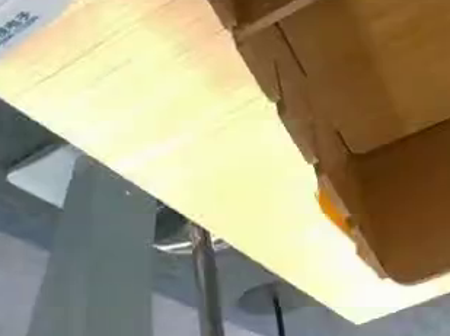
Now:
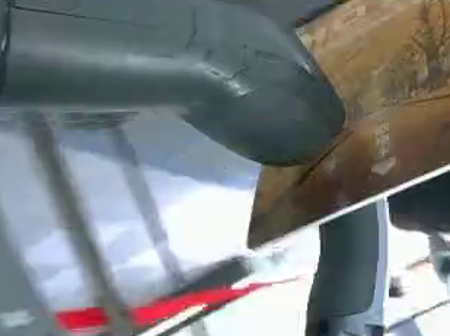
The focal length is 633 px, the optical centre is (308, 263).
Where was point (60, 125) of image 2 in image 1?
[232, 305]
